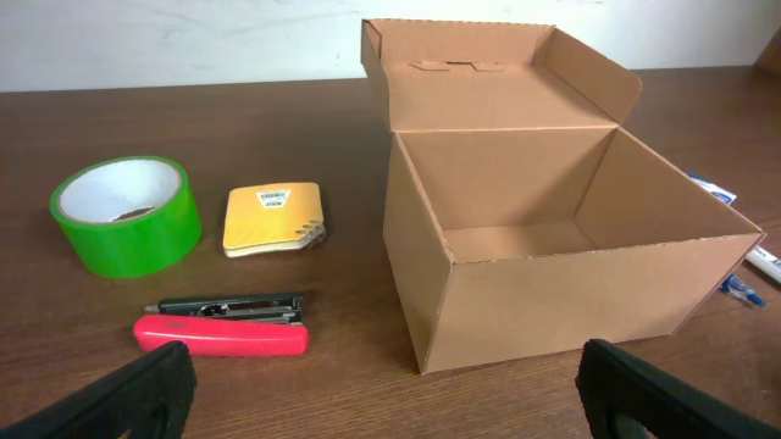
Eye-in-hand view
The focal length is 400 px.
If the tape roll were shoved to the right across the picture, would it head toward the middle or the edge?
The middle.

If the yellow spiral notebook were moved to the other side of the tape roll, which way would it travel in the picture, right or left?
Left.

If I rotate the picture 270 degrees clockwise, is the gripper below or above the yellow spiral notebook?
Above.

